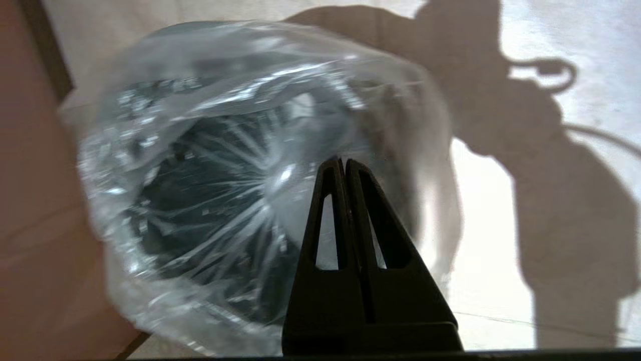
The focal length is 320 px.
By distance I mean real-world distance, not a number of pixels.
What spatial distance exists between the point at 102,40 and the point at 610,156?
79.5cm

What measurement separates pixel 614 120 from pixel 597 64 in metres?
0.065

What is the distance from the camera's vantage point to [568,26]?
1.111 feet

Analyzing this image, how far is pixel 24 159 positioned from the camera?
22.40 inches

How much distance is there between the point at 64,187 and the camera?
628 millimetres

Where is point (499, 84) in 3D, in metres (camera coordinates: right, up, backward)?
(0.212, 0.116, -0.382)

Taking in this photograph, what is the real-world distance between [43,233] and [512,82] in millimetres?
803

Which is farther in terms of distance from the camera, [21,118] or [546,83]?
[21,118]

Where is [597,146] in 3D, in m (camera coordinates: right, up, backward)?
(0.318, 0.041, -0.368)

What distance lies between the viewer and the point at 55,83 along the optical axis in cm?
60.4

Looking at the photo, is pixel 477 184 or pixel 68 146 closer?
pixel 477 184

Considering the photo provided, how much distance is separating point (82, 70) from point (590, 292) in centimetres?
92.3

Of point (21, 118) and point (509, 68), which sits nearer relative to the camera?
point (509, 68)

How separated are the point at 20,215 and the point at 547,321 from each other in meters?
0.874

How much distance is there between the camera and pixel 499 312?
0.485 metres

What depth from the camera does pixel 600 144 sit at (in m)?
0.366

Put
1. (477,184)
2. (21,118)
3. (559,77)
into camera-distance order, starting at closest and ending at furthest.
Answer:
(559,77), (477,184), (21,118)

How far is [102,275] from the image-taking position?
70.3cm

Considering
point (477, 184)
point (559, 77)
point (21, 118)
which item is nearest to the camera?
point (559, 77)

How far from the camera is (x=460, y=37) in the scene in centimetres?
37.9

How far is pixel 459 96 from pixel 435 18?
96 mm

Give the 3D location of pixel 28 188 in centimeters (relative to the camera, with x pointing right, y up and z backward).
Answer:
(-52.4, -1.1, -57.5)

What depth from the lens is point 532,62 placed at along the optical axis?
361 millimetres
